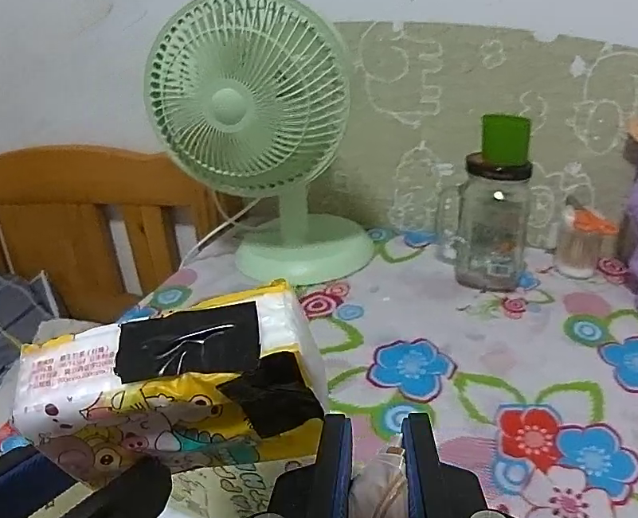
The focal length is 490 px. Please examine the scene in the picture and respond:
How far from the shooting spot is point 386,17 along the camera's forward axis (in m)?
0.572

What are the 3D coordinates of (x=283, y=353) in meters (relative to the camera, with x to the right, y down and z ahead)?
(-0.007, 0.019, 0.099)

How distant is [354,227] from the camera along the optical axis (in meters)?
0.642

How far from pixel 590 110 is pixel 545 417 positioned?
0.395 meters

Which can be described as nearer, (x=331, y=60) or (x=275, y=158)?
(x=331, y=60)

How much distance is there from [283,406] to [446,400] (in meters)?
0.297

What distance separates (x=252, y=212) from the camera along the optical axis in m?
0.765

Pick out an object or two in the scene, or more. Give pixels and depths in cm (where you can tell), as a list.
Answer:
- glass mug jar [493,231]
- green desk fan [250,119]: 44.2 cm
- green cup [506,141]: 45.9 cm

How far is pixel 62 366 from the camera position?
0.102 meters

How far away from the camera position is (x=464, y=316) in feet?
1.570

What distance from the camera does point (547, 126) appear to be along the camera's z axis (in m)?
0.554

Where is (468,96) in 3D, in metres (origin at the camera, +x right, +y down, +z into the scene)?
(0.184, -0.209, 0.579)

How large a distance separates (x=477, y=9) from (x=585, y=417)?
0.478 m

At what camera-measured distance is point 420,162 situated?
25.20 inches

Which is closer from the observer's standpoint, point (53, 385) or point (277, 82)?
point (53, 385)

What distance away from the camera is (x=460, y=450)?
1.056 feet

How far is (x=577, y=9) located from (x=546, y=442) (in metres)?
0.492

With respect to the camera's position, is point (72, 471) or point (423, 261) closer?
point (72, 471)
